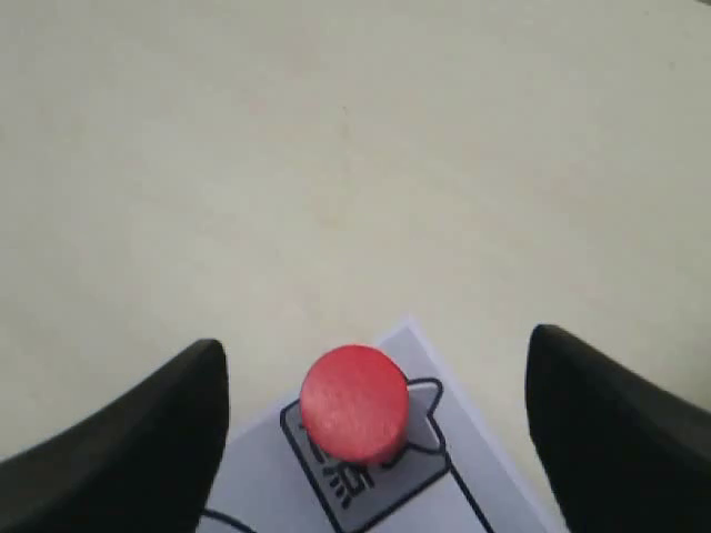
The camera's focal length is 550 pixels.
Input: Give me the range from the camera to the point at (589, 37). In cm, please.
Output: 28.6 cm or so.
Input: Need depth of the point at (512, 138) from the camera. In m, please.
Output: About 0.266 m.
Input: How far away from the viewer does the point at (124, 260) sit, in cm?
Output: That's 25.6 cm.
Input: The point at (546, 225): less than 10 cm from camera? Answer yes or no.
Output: No.
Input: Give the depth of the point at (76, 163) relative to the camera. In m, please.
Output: Approximately 0.279 m.
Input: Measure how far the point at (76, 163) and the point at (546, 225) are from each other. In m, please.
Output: It's about 0.231 m.
